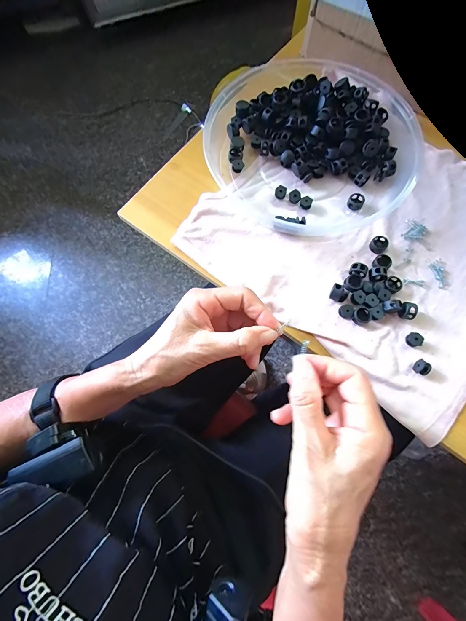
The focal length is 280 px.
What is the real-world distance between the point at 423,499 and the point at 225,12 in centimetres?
175.6

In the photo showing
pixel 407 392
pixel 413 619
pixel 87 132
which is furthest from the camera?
pixel 87 132

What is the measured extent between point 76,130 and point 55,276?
0.57 m

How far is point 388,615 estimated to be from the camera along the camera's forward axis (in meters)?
0.63

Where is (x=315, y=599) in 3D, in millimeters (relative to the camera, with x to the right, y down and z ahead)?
(49, 172, 164)

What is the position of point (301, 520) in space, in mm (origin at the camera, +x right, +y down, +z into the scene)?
(42, 129, 170)

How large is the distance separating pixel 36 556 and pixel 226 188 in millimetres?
354

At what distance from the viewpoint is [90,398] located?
0.792 feet

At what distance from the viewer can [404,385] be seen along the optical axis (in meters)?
0.26

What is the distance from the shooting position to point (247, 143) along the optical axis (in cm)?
34.7

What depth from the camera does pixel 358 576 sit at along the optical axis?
677mm

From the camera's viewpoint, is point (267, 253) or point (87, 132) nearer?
point (267, 253)

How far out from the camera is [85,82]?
3.518 ft

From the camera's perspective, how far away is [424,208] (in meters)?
0.31

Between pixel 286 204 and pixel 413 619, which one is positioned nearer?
pixel 286 204

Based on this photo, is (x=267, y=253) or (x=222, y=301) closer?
(x=222, y=301)

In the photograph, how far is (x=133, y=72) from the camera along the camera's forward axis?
1153 mm

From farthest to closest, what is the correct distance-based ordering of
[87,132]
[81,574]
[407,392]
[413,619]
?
1. [87,132]
2. [413,619]
3. [407,392]
4. [81,574]

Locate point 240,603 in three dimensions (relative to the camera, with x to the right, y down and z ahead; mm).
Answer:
(5, 206, 195)

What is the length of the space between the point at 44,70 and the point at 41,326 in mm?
877

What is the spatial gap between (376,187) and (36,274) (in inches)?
37.38

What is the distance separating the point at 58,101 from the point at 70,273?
0.75m

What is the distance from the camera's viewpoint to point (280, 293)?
0.948ft
